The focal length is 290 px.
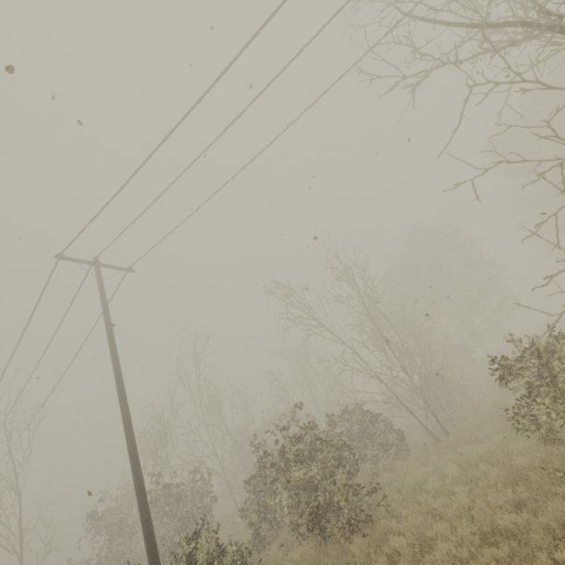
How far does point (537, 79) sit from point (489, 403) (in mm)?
13870

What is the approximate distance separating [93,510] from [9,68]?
2381 cm

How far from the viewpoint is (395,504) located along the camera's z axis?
9.00 meters

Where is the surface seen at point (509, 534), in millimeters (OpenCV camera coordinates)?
(4204, 4659, 5457)

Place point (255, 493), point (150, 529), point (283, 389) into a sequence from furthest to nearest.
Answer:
point (283, 389) → point (255, 493) → point (150, 529)

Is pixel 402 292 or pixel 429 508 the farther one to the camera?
pixel 402 292

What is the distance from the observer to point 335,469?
29.0 feet

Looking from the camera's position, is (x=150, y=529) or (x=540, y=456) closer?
(x=540, y=456)

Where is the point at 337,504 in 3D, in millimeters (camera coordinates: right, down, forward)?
(1519, 6089, 8070)

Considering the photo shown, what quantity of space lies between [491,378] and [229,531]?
1821cm

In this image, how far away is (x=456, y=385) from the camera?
1556cm

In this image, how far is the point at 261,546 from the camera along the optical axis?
10.9 m

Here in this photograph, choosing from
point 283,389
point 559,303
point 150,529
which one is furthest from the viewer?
point 559,303

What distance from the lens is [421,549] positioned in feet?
21.5

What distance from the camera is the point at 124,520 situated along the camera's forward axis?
1830cm

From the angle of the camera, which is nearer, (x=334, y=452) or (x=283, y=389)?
(x=334, y=452)

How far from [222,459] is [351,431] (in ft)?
42.1

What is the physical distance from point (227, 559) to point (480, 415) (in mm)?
10791

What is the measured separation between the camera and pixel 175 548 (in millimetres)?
14379

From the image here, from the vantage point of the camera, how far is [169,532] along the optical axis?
13.6 meters

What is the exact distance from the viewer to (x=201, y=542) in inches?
298
